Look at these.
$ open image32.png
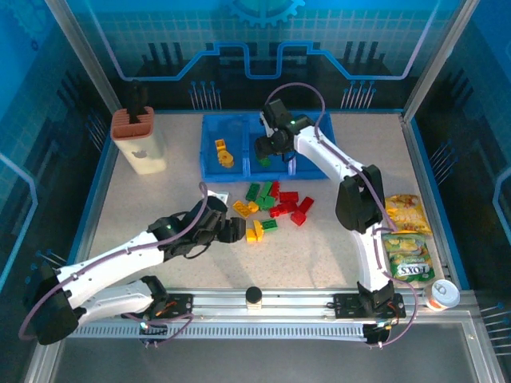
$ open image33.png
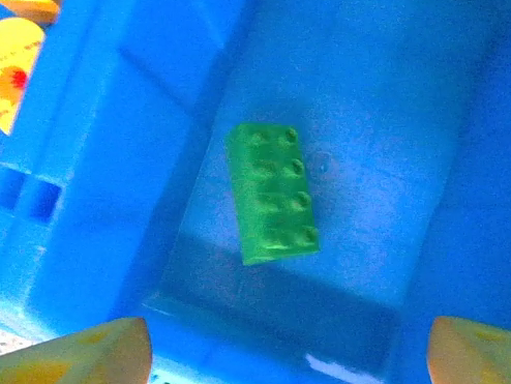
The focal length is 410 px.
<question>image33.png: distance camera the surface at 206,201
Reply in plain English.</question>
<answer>About 220 millimeters.</answer>
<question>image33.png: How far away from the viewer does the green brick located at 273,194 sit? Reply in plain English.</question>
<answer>The depth is 194 millimeters.</answer>
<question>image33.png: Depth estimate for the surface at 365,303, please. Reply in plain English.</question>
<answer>I'd estimate 208 millimeters.</answer>
